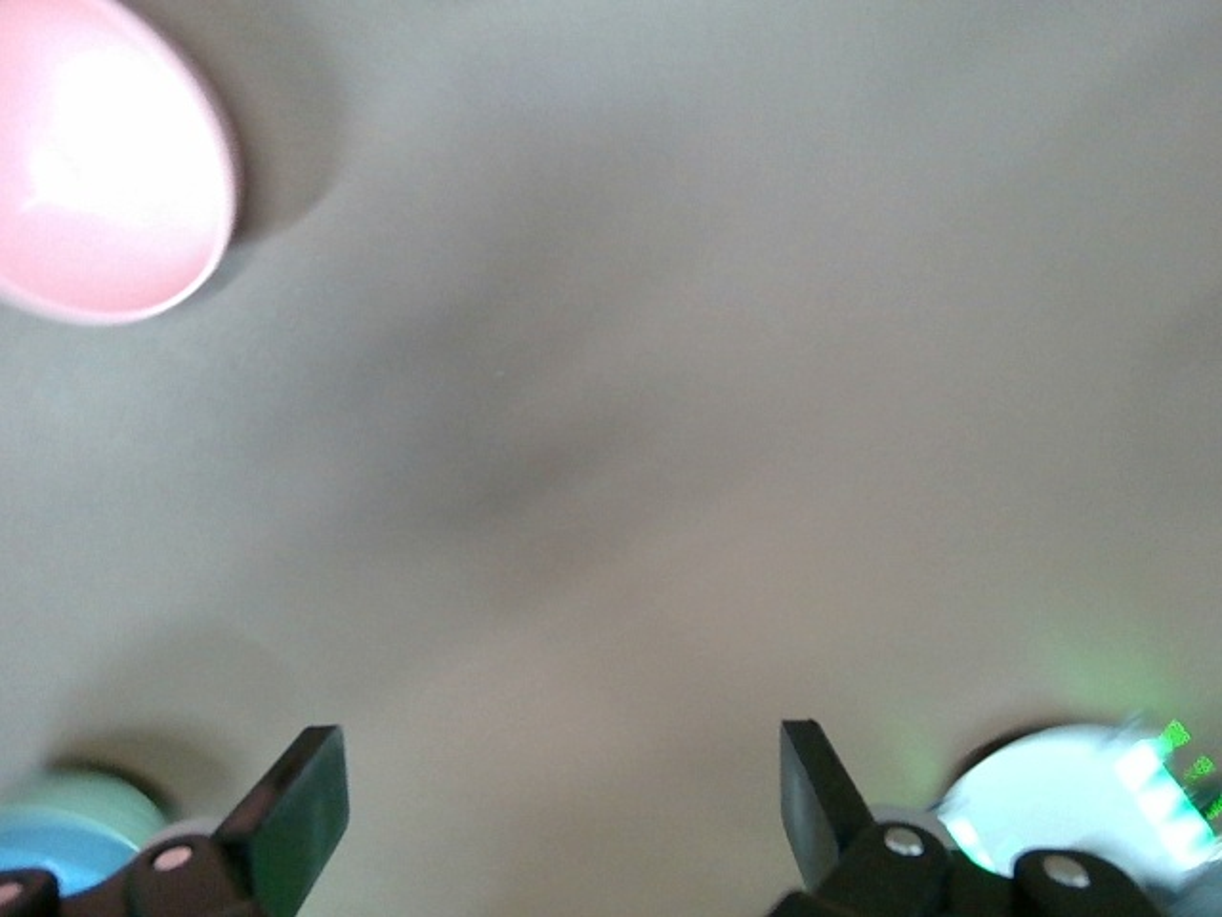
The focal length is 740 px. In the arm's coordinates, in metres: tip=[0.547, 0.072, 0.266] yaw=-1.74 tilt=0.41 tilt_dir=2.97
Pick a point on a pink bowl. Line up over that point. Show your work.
Pink bowl: pixel (105, 161)
Spot straight below the gripper: (588, 320)
Offset right in the picture ≈ -0.219 m
Offset up in the picture ≈ 0.085 m
Picture right, in the arm's axes = (cos(yaw), sin(yaw)) = (cos(-1.74), sin(-1.74)) = (-0.168, -0.986)
Picture up, in the arm's axes = (-sin(yaw), cos(yaw)) = (0.986, -0.168)
Move = offset right × picture right + offset up × picture up = -0.219 × (-0.168, -0.986) + 0.085 × (0.986, -0.168) = (0.121, 0.202) m
Goal = tip + move = (0.547, 0.072) + (0.121, 0.202) = (0.668, 0.274) m
Length of the move = √(0.121² + 0.202²) = 0.235 m
Already lined up (within 0.02 m)? 0.235 ≥ 0.02, so no
